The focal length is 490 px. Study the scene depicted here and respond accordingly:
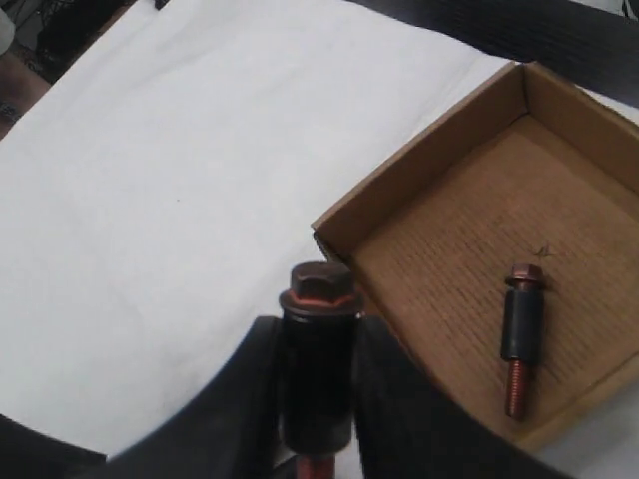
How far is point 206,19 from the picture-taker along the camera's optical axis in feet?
1.59

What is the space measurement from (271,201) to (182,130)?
13.3 centimetres

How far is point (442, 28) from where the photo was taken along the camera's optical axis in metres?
0.37

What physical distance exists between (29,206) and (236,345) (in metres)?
0.29

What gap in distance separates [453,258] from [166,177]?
258 millimetres

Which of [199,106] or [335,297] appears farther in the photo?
[199,106]

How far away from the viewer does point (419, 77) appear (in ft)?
1.17

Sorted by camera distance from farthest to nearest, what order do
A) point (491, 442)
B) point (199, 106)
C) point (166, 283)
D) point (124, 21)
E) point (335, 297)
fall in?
1. point (124, 21)
2. point (199, 106)
3. point (166, 283)
4. point (335, 297)
5. point (491, 442)

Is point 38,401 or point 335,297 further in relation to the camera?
point 38,401

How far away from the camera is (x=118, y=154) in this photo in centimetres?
46.1

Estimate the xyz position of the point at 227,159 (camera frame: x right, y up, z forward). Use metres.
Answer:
(-0.078, 0.049, 0.401)

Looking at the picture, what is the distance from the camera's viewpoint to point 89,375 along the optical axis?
0.36 metres

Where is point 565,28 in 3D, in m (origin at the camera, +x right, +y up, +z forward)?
(0.164, 0.128, 0.330)

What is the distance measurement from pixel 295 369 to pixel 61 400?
1.087ft

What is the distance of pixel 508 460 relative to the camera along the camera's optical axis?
2.51 inches

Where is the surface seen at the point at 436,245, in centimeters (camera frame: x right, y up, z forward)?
(6.9, -1.7, 29.4)

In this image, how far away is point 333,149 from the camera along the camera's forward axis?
0.36 m

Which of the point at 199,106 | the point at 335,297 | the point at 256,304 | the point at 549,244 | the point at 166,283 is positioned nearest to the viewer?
the point at 335,297

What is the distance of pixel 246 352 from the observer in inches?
3.75

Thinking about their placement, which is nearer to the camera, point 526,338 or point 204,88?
point 526,338

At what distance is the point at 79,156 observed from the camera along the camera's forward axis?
1.583ft

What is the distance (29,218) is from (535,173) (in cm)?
44.8

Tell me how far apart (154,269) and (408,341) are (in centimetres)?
20.9
